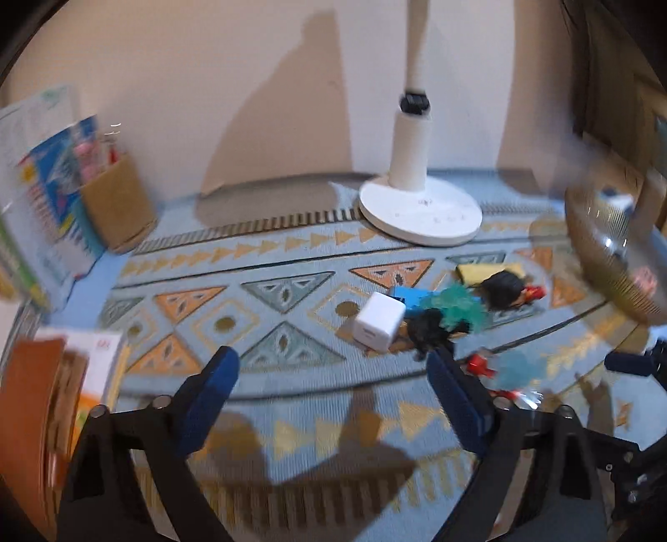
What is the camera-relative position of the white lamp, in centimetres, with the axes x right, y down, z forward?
(10.1, -8.2, 27.7)
